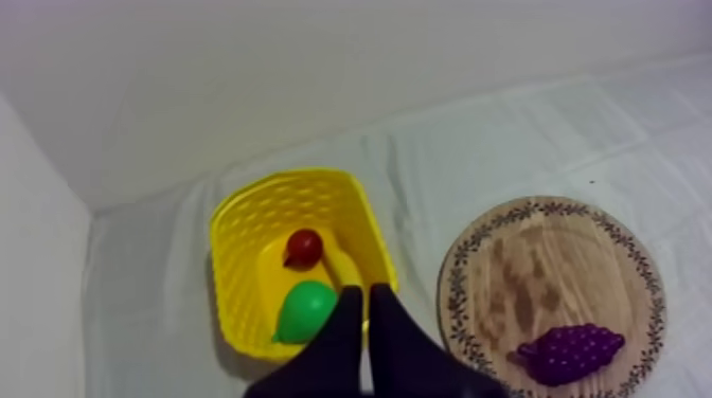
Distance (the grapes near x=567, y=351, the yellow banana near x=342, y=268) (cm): 30
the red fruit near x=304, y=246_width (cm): 5
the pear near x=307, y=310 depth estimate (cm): 45
